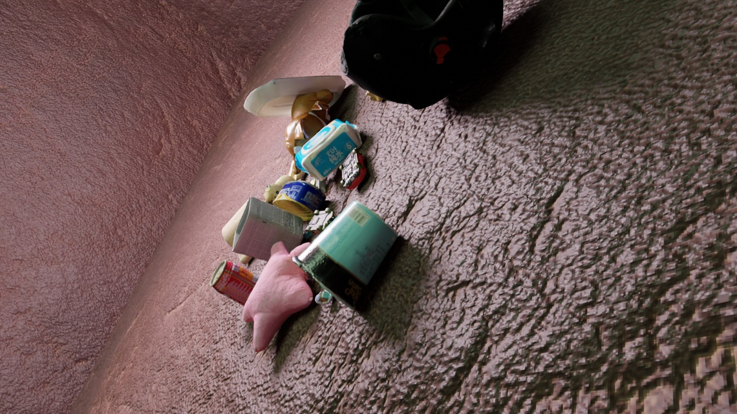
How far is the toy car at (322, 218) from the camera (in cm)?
104.3
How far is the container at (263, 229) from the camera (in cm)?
113.7
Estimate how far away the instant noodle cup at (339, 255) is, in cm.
80.8
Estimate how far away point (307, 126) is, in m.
1.271
